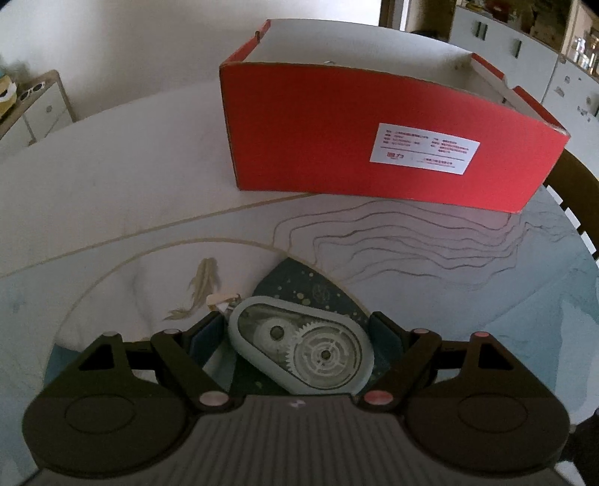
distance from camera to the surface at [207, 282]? About 17.1 cm.
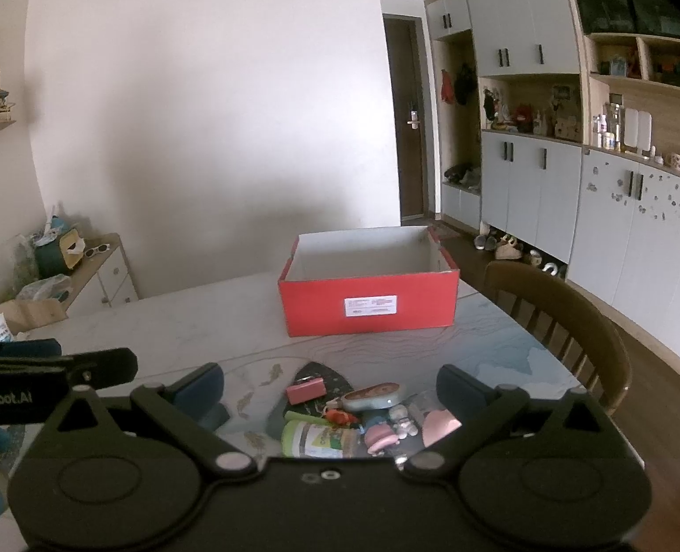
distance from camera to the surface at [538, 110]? About 190.9 cm.
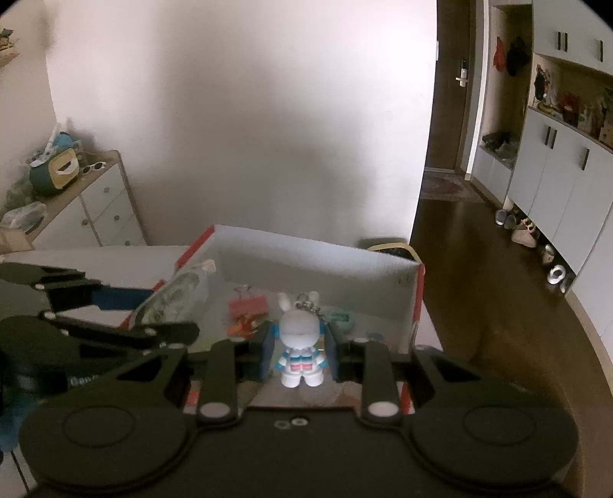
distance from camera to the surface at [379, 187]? About 109.3 cm.
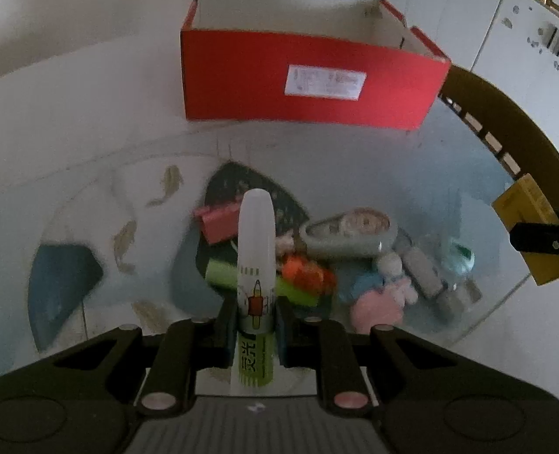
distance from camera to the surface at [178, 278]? About 22.2 cm.
